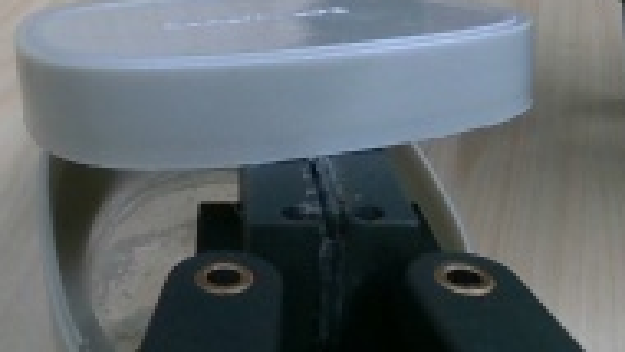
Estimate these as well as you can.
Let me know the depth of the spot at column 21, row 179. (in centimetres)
24.6 centimetres
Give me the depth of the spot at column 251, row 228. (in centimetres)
8.4 centimetres
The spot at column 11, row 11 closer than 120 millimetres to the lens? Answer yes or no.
No
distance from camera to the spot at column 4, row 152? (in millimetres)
252 millimetres
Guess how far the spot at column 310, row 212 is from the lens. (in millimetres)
86 millimetres
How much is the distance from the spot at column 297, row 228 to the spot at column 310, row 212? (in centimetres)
0.3 centimetres
